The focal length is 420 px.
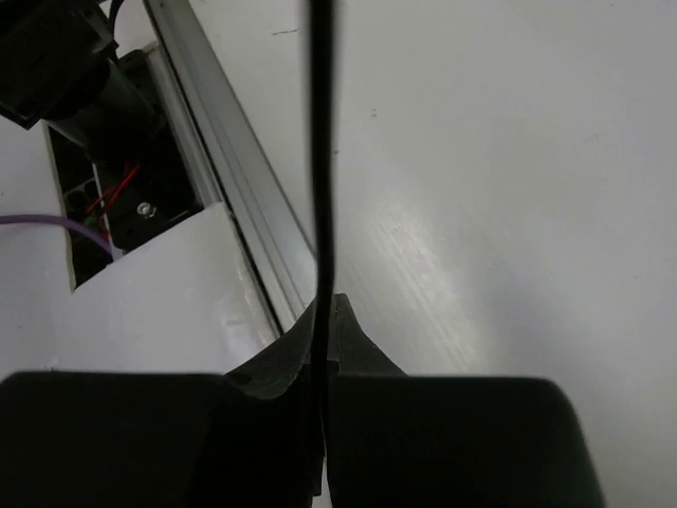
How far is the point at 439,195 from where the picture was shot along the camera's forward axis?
10.22 inches

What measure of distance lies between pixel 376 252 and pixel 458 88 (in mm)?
133

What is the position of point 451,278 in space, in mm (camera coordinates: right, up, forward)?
(59, -16, 237)

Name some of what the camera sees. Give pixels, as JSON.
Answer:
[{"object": "cable", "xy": [319, 148]}]

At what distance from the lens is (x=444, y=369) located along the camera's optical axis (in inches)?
8.64

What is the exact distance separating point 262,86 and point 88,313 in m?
0.22

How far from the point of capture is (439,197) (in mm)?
259

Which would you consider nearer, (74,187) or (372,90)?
(372,90)

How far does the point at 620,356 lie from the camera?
0.20 metres

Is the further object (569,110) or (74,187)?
(74,187)

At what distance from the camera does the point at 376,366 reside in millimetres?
83

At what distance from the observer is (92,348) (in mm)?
276

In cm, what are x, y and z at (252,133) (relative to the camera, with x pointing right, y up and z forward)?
(-7.4, 9.1, 32.2)

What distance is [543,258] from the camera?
0.23 meters

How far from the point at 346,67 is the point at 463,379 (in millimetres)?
326

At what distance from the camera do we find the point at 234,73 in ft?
1.15

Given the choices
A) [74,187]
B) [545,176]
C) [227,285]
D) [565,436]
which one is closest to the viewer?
[565,436]

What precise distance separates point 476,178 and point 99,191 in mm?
287
